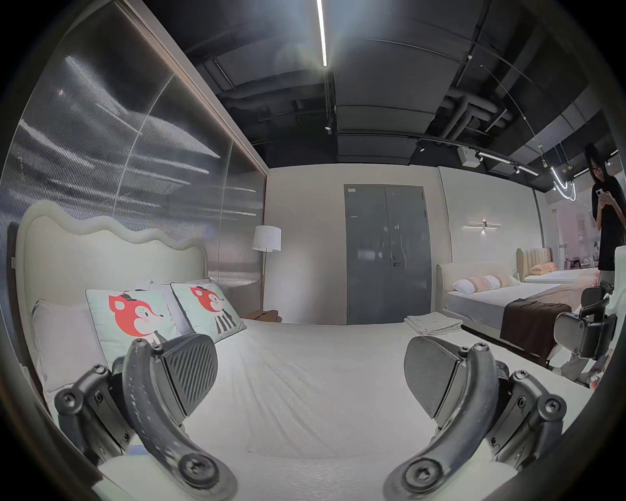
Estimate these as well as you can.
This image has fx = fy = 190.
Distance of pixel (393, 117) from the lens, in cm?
Maybe 184.3 centimetres.
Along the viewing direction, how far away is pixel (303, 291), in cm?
I'd say 288.4 centimetres.
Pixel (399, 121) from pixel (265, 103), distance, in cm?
About 212.7 centimetres apart.
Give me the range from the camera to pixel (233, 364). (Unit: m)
Around 0.644 metres.
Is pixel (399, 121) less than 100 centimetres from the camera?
No
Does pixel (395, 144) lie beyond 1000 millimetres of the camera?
Yes
